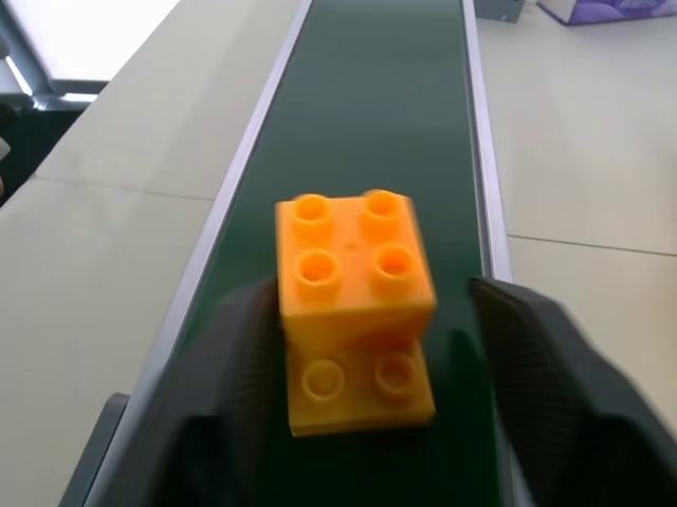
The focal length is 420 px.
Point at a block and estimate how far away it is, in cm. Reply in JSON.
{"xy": [353, 306], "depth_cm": 8.4}
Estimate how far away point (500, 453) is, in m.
0.08
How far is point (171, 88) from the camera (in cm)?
29.7
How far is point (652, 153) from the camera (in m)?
0.26
